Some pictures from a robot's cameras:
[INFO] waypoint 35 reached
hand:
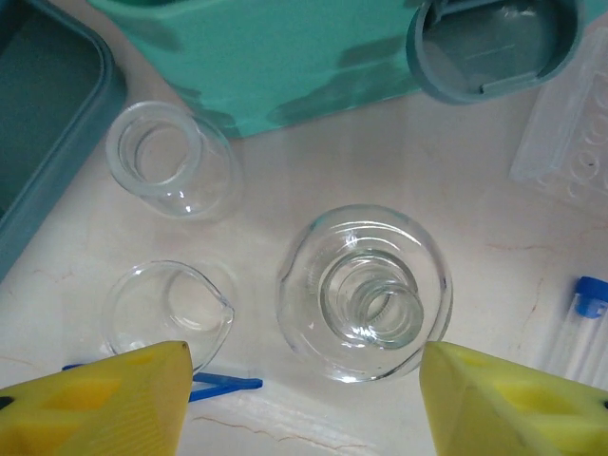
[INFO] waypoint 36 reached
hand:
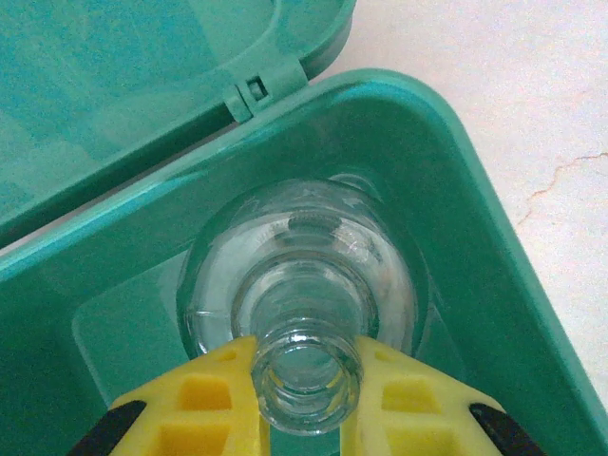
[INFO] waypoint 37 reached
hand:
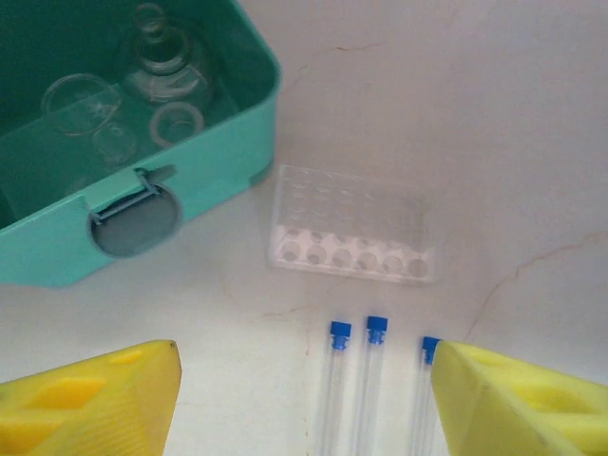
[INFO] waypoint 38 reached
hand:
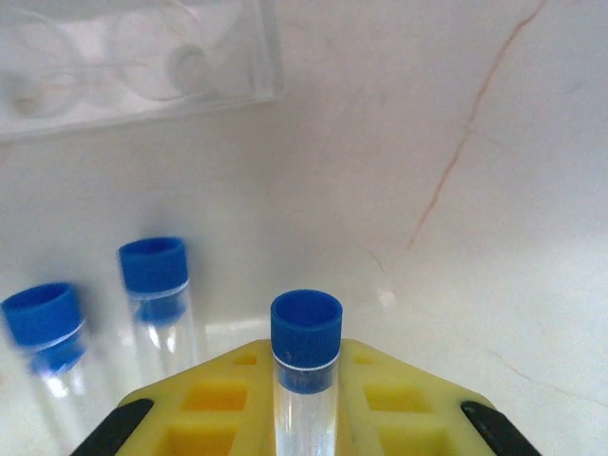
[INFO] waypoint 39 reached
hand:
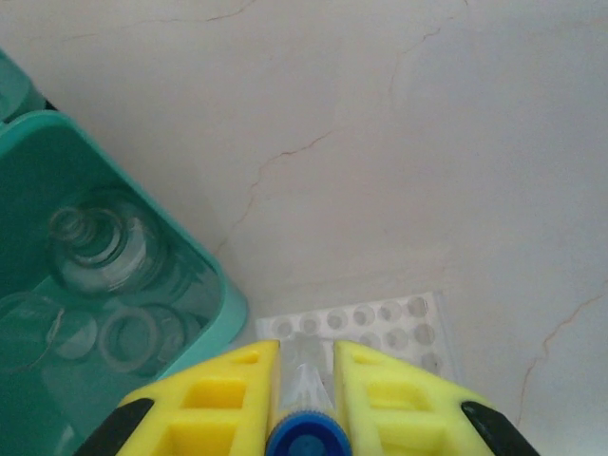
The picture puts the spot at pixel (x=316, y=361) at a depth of twenty-eight centimetres.
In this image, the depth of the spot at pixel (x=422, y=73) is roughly thirty-six centimetres.
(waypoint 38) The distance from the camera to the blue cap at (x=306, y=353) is seven centimetres.
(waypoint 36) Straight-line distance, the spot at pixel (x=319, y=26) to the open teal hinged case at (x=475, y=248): seven centimetres.
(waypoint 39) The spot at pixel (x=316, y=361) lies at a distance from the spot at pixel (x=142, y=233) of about sixteen centimetres.
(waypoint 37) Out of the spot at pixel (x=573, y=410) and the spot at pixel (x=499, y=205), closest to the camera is the spot at pixel (x=573, y=410).
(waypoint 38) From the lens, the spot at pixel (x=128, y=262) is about nine centimetres away.
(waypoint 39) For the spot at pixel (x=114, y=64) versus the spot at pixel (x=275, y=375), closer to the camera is the spot at pixel (x=275, y=375).
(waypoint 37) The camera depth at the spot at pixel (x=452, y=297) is thirty-one centimetres.
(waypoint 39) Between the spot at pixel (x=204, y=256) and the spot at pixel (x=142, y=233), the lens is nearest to the spot at pixel (x=204, y=256).
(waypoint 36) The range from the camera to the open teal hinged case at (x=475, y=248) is eleven centimetres.
